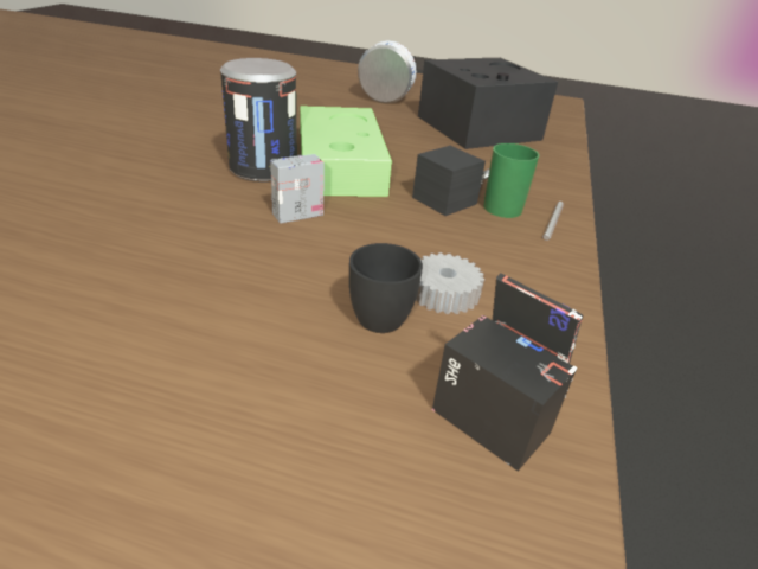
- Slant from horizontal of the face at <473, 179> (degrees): 90
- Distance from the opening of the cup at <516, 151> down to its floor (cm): 6
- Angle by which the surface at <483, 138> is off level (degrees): 90
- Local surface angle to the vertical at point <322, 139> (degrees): 90
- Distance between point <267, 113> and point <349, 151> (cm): 9
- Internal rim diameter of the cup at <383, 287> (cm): 5
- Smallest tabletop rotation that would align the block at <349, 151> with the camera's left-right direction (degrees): 82
